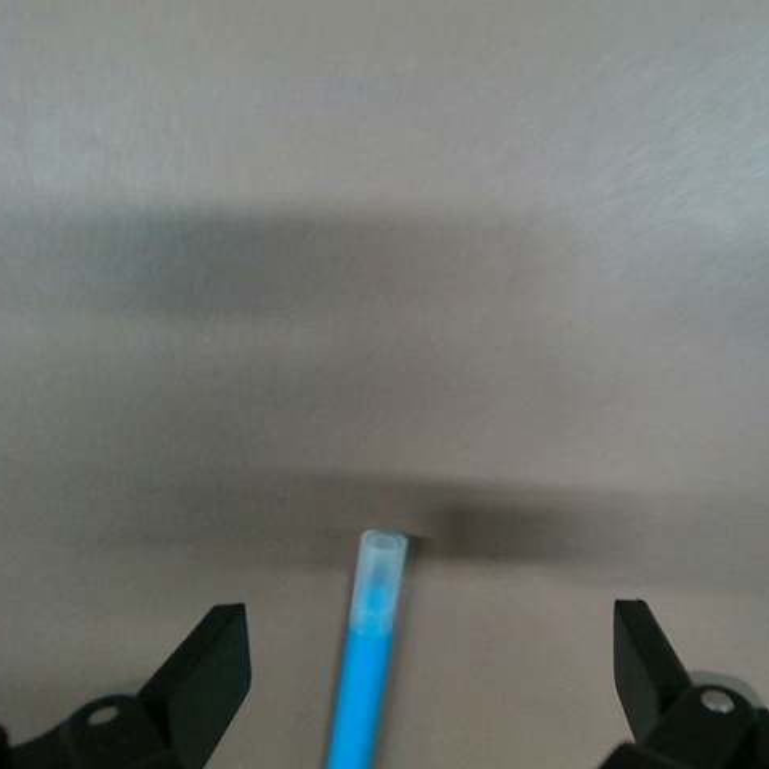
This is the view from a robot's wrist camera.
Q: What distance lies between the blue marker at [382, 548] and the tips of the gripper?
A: The fingertips are 4.9 cm from the blue marker at [382, 548].
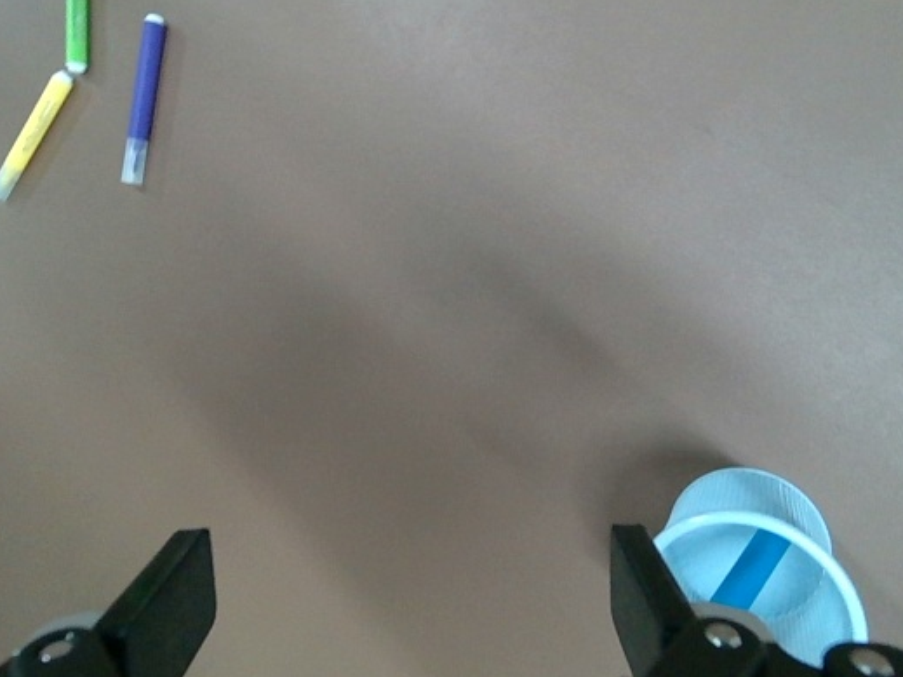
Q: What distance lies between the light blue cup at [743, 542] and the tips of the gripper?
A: The fingertips are 25.2 cm from the light blue cup at [743, 542].
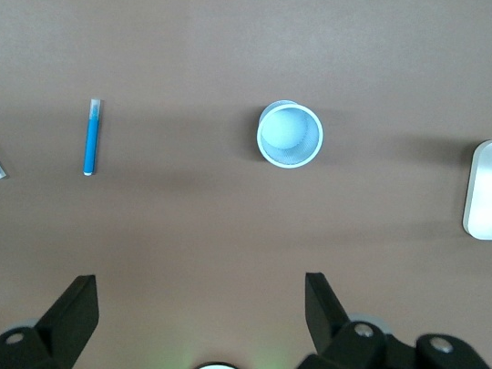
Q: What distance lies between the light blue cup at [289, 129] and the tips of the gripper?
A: The fingertips are 43.0 cm from the light blue cup at [289, 129].
